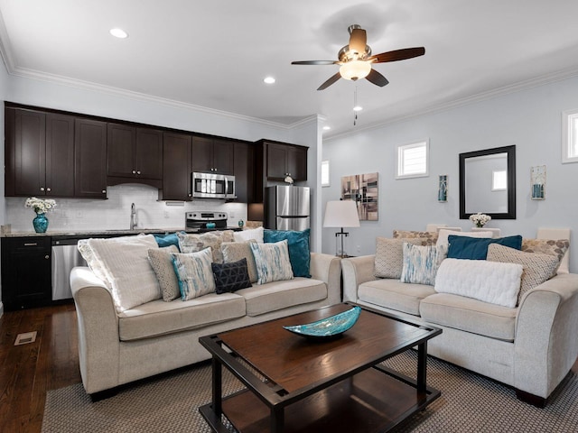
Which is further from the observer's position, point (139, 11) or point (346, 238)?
point (346, 238)

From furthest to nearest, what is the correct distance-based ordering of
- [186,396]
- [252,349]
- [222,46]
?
1. [222,46]
2. [186,396]
3. [252,349]

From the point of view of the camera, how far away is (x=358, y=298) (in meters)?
2.91

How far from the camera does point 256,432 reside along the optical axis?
1419 millimetres

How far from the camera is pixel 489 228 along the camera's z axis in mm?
4547

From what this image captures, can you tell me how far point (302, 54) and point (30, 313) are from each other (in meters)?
4.20

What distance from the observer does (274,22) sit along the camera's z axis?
292 cm

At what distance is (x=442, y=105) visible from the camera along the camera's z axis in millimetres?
5098

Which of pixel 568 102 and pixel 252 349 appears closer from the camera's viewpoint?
pixel 252 349

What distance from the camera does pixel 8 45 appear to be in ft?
10.9

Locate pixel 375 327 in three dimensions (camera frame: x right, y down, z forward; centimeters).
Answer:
(50, 64, 180)

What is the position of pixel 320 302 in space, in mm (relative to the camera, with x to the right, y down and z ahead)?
(292, 808, 2930)

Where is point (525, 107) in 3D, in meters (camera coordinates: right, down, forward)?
(3.24, -1.49, 4.29)

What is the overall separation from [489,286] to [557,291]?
451mm

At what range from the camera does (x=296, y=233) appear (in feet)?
10.5

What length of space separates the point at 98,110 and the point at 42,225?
174cm

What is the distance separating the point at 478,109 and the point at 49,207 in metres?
6.10

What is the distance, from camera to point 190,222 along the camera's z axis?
5070 mm

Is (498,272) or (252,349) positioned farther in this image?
(498,272)

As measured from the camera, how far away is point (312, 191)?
5.88 metres

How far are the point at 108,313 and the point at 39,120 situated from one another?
3371 mm

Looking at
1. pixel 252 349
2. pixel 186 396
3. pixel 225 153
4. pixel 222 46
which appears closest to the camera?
pixel 252 349

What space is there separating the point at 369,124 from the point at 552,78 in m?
2.87
